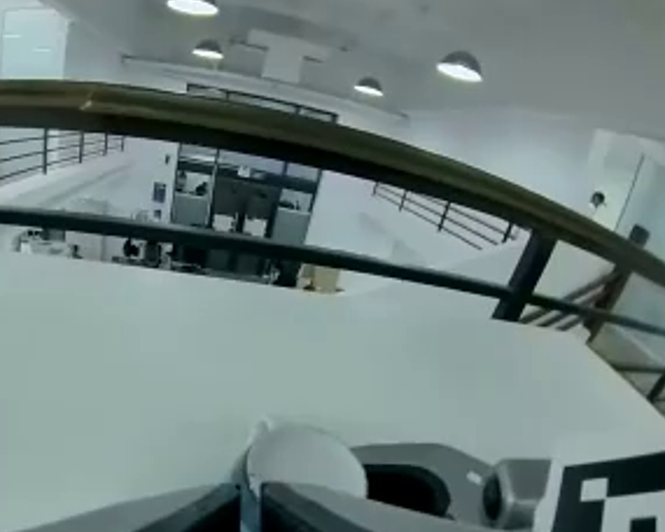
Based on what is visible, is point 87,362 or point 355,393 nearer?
point 87,362

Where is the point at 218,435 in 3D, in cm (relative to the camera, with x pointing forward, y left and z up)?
(24.1, 8.5, -13.1)

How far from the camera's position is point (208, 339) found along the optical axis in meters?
0.35

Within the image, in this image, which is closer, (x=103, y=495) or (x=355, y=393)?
(x=103, y=495)

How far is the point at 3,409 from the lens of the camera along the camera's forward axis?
0.18m

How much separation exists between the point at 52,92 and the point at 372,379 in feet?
2.03

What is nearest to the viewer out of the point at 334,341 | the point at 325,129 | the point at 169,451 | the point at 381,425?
the point at 169,451

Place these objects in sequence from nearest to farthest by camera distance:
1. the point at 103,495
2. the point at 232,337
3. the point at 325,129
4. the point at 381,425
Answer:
the point at 103,495, the point at 381,425, the point at 232,337, the point at 325,129

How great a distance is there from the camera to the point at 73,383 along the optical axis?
229 mm

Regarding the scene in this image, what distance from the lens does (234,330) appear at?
387 mm

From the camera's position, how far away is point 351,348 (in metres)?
0.43

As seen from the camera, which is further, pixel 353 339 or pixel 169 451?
pixel 353 339

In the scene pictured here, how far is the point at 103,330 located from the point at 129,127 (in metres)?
0.35

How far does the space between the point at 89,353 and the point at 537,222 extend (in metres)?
0.83

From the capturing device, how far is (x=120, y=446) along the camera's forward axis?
0.646 feet

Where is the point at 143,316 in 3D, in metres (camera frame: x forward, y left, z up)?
(0.352, 0.209, -0.053)

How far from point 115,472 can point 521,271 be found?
0.90 m

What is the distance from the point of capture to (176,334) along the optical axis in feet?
1.12

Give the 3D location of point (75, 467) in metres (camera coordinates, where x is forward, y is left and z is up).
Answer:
(0.167, 0.165, -0.131)

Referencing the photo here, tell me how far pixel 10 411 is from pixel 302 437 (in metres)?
0.23

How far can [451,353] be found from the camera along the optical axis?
511 millimetres

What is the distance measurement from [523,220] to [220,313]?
0.64 meters

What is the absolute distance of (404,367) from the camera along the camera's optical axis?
1.419 ft
